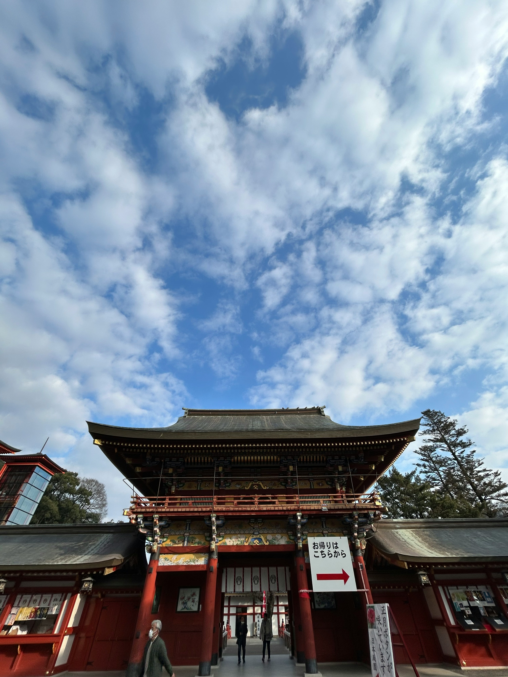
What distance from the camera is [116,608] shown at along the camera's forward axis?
13.9 metres

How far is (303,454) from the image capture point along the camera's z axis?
1545cm

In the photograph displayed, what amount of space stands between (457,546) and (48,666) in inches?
670

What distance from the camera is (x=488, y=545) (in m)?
14.5

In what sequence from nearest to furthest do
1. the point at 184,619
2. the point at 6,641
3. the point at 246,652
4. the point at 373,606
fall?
1. the point at 373,606
2. the point at 6,641
3. the point at 184,619
4. the point at 246,652

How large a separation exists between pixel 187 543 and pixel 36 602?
6326 millimetres

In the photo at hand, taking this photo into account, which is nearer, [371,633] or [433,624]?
[371,633]

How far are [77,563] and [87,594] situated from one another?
243 cm

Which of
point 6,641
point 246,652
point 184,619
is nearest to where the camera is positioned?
point 6,641

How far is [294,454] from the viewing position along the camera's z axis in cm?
1543

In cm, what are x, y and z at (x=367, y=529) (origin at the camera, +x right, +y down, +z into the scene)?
(488, 822, 1391)

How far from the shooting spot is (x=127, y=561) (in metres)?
14.3

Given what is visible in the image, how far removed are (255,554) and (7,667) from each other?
10.0 m

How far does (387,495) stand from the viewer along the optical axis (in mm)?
34094

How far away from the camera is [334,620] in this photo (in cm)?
1452

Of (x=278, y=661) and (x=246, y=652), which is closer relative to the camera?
(x=278, y=661)

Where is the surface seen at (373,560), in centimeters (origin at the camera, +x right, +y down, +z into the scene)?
(539, 1005, 1465)

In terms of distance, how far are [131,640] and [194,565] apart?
14.5 ft

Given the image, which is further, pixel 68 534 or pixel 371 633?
pixel 68 534

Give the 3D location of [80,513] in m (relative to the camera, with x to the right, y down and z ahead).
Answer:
(-23.26, 23.54, 43.53)

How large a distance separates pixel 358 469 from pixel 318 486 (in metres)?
2.42

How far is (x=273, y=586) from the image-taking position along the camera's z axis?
14.4m

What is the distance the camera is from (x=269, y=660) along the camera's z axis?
631 inches
